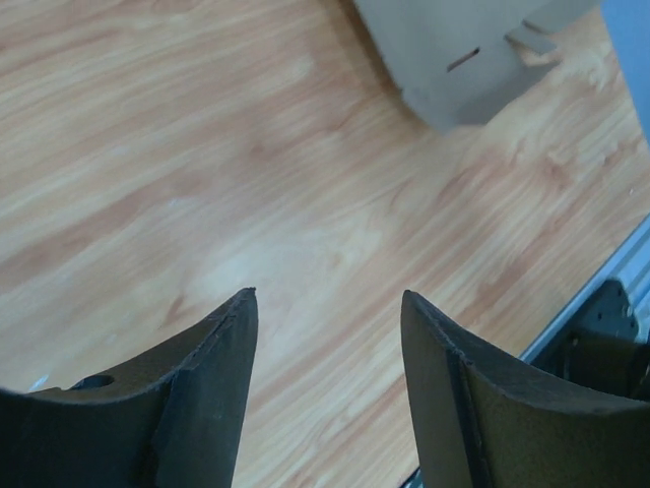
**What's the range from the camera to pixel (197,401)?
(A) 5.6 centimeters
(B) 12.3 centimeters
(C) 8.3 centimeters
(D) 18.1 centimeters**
(C)

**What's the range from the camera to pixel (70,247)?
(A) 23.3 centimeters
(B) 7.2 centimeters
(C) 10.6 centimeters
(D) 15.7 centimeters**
(A)

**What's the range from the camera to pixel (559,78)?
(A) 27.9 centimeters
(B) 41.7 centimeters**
(B)

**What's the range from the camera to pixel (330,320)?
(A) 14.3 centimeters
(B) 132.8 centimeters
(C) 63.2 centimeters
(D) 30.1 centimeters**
(D)

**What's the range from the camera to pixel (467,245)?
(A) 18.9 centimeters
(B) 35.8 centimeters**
(B)

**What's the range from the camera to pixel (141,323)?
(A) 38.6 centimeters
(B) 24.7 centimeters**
(B)

